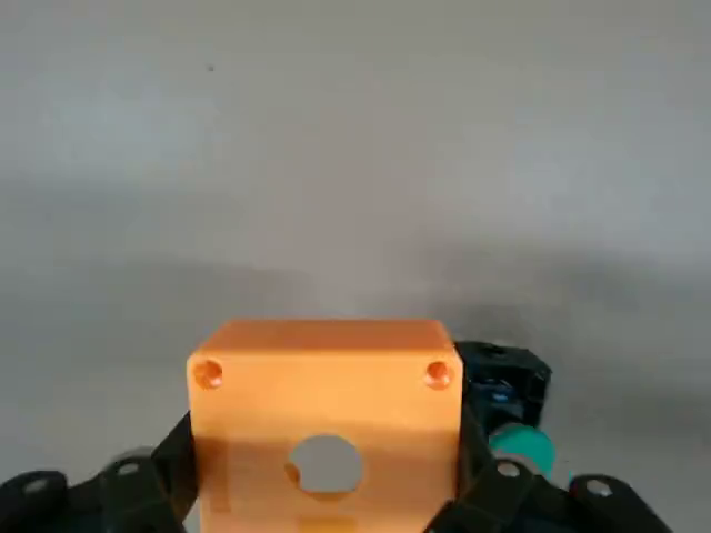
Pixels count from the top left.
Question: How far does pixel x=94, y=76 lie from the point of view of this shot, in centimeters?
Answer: 27.6

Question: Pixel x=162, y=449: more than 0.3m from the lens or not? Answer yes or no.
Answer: no

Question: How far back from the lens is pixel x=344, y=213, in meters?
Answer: 0.293

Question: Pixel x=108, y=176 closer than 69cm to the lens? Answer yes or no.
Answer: yes

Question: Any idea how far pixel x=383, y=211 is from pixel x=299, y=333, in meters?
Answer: 0.173

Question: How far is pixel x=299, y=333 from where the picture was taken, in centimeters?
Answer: 13.5

